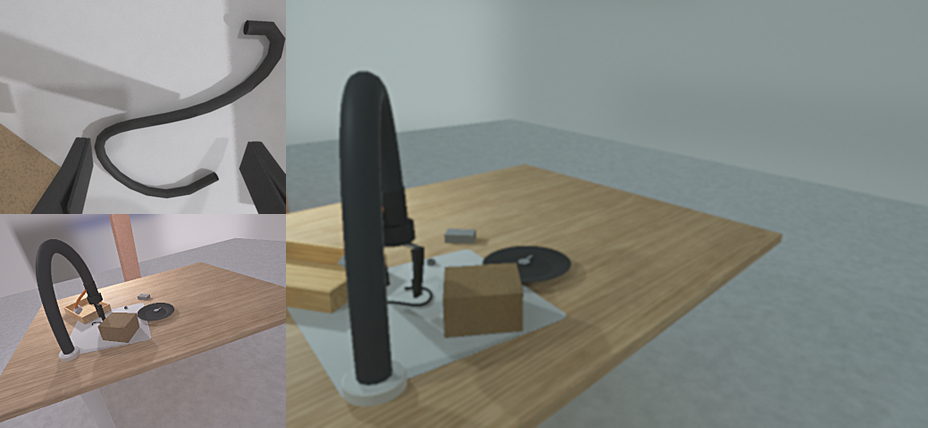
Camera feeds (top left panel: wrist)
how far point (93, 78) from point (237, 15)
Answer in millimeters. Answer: approx. 78 mm
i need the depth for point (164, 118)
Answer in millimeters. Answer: approx. 141 mm
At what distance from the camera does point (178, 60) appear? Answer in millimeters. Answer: approx. 127 mm
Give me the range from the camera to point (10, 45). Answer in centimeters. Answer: approx. 12.6 cm
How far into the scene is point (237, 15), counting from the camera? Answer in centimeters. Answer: approx. 11.4 cm
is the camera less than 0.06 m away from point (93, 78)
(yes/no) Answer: no
